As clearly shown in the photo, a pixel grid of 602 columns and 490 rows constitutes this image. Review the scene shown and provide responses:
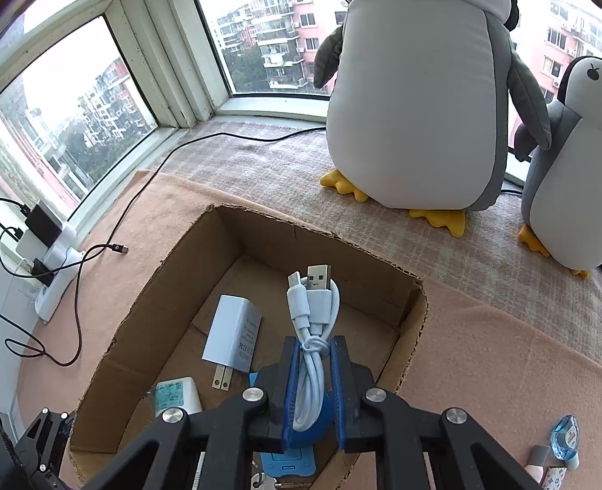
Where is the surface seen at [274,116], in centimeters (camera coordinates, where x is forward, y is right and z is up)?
(38.8, -4.4, 20.9)

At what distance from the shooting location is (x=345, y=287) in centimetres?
17.7

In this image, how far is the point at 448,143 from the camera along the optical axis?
0.162 meters

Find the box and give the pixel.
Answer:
(414,322)

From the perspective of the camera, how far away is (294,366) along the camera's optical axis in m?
0.092

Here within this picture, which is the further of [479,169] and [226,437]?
[479,169]

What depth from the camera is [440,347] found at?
0.524 ft

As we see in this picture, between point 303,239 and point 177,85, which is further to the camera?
point 177,85

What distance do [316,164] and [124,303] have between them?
27.2 centimetres

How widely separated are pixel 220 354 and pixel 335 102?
8.52 inches

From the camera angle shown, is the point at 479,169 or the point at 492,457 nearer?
the point at 492,457

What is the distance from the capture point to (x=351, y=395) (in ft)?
0.243

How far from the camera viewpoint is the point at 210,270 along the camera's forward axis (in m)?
0.210

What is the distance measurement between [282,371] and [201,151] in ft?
1.273

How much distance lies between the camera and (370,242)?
22.5cm

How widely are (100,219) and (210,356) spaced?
1.232ft

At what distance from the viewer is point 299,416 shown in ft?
0.320

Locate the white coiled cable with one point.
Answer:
(312, 322)

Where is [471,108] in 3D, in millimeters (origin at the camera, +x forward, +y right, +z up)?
(138, 116, 100)
